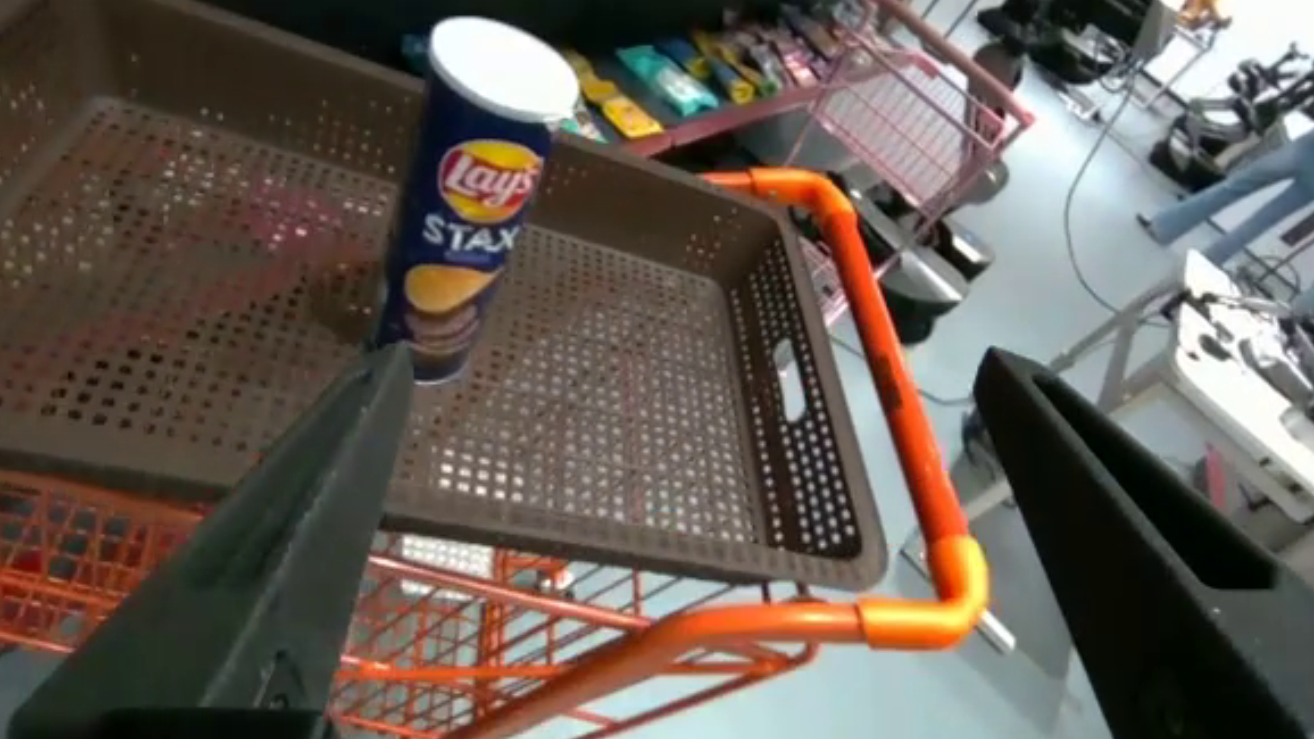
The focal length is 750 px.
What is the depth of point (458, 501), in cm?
35.1
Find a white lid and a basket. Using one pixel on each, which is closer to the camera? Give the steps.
White lid: pixel (505, 71), depth ≈ 35.1 cm
Basket: pixel (157, 210), depth ≈ 47.1 cm
Compare the depths: 35.1 < 47.1
Closer: white lid
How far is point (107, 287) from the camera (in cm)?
42.5
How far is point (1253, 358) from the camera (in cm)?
143.4
